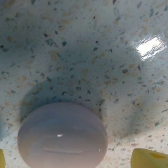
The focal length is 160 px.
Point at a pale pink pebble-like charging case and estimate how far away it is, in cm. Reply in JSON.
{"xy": [62, 145], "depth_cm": 8.1}
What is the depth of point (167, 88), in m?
0.083
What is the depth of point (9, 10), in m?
0.064
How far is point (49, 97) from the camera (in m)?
0.086
